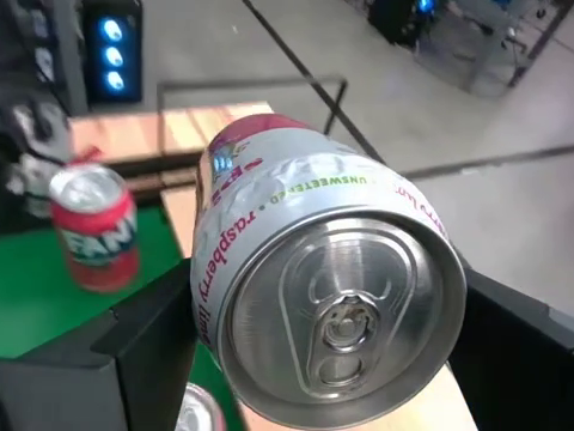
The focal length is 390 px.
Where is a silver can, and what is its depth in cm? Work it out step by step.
Position in the image: (329, 283)
Edge pixels: (193, 264), (465, 284)
Apparent size = sqrt((465 - 193)**2 + (284 - 264)**2) = 273 px
Real size ~ 5.8 cm
Depth = focal length * real size / apparent size = 390 * 5.8 / 273 = 8.3 cm
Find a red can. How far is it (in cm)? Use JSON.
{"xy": [92, 202], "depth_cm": 31.1}
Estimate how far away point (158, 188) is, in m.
0.477
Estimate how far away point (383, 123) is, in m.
2.276
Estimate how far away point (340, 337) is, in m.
0.082
